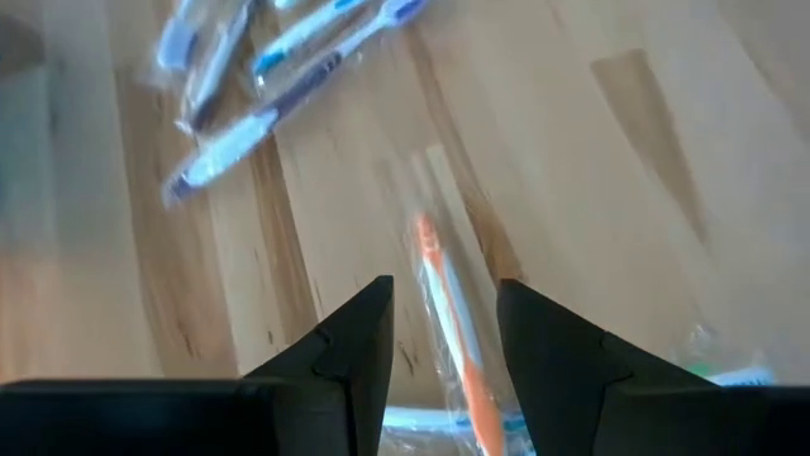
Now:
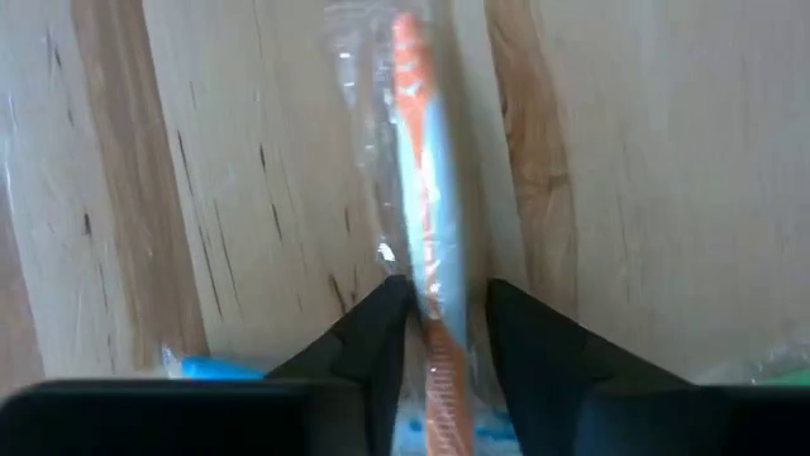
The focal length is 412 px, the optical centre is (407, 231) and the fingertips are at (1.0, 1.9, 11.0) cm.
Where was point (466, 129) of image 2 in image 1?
[463, 259]
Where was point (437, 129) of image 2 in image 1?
[447, 263]
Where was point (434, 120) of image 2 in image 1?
[445, 259]
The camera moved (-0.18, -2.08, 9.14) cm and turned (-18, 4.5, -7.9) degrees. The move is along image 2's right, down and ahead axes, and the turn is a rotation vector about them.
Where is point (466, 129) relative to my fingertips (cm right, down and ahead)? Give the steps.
In image 1: (463, 259)
Lens distortion: small
Corrected for the turn = (463, 259) rotated by (18, -4.5, 7.9) degrees = (436, 134)
Parallax in x = 436 − 466 = -30 px
Pixels from centre = 436 − 407 = 29 px
Depth = (focal length × move right − pixels from centre × move ahead) ÷ parallax = (412 × (-0.18) − 29 × 9.14) ÷ (-30) = (-74.16 − 265.06) ÷ (-30) = -339.22 ÷ (-30) = 11.3 cm
Right of the camera = (x − centre x) × depth ÷ focal length = (466 − 407) × 11.3 ÷ 412 = 1.6 cm
Down from the camera = (y − centre y) × depth ÷ focal length = (129 − 231) × 11.3 ÷ 412 = -2.8 cm
Offset = (right, down, depth) − fingertips = (1.6, -2.8, 11.3) − (1.0, 1.9, 11.0) = (0.6, -4.7, 0.3) cm
Is that point where the fingertips would close? no
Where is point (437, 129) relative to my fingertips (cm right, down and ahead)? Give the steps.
In image 1: (447, 263)
Lens distortion: small
Corrected for the turn = (447, 263) rotated by (18, -4.5, 7.9) degrees = (419, 135)
Parallax in x = 419 − 437 = -18 px
Pixels from centre = 419 − 407 = 12 px
Depth = (focal length × move right − pixels from centre × move ahead) ÷ parallax = (412 × (-0.18) − 12 × 9.14) ÷ (-18) = (-74.16 − 109.68) ÷ (-18) = -183.84 ÷ (-18) = 10.2 cm
Right of the camera = (x − centre x) × depth ÷ focal length = (437 − 407) × 10.2 ÷ 412 = 0.7 cm
Down from the camera = (y − centre y) × depth ÷ focal length = (129 − 231) × 10.2 ÷ 412 = -2.5 cm
Offset = (right, down, depth) − fingertips = (0.7, -2.5, 10.2) − (1.0, 1.9, 11.0) = (-0.3, -4.4, -0.8) cm
Is that point where the fingertips would close? no
